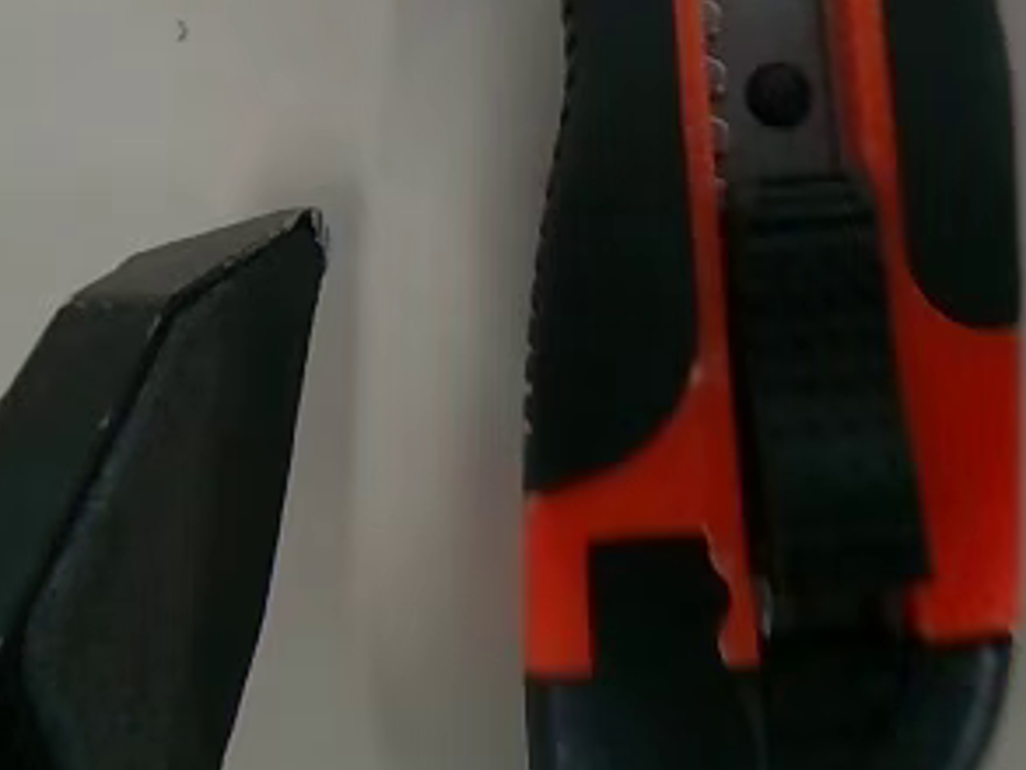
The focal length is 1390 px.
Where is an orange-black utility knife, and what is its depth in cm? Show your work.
Position in the image: (779, 288)
Endpoints: (558, 140), (1013, 140)
Size in pixels = 1013 - 558 = 455 px
True size: about 3.4 cm
Depth = focal length * true size / size in pixels = 1390 * 3.4 / 455 = 10.4 cm
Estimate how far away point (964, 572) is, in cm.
9.9
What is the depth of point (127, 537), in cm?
6.8
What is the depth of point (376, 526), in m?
0.11
